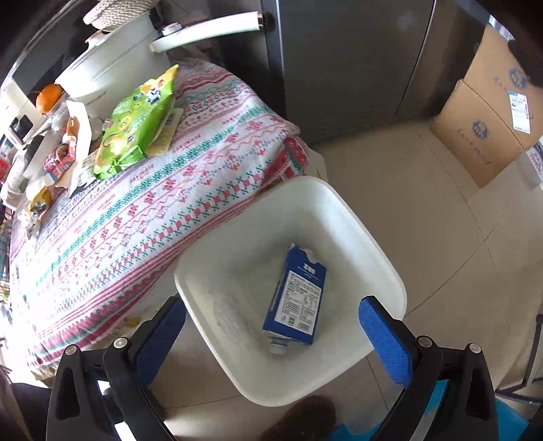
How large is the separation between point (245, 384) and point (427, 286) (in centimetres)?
52.0

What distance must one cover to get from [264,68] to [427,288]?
0.678m

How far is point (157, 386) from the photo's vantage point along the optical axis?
0.418 metres

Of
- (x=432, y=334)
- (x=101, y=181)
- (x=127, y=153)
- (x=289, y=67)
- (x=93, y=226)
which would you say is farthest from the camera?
(x=432, y=334)

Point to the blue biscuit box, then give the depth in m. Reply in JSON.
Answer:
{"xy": [297, 299], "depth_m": 0.326}

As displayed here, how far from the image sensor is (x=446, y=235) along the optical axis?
0.475 m

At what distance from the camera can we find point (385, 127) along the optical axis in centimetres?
59.3

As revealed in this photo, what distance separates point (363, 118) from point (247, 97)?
42.9 cm

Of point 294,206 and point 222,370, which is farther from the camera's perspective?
point 222,370

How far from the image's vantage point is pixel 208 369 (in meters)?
0.431

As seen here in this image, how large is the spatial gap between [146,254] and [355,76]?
1.712 ft

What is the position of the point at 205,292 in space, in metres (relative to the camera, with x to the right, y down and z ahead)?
(-0.091, 0.074, 0.269)

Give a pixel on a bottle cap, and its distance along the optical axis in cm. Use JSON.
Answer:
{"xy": [279, 346], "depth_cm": 34.7}

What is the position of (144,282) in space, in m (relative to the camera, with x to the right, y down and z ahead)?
(-0.148, 0.050, 0.204)

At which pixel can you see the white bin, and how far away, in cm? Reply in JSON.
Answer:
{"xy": [380, 258], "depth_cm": 21.9}

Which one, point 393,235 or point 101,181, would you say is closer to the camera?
point 101,181

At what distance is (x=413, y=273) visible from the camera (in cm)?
45.9

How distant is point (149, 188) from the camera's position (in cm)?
21.4

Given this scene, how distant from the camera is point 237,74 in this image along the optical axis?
0.533m

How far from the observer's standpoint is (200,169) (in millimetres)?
200
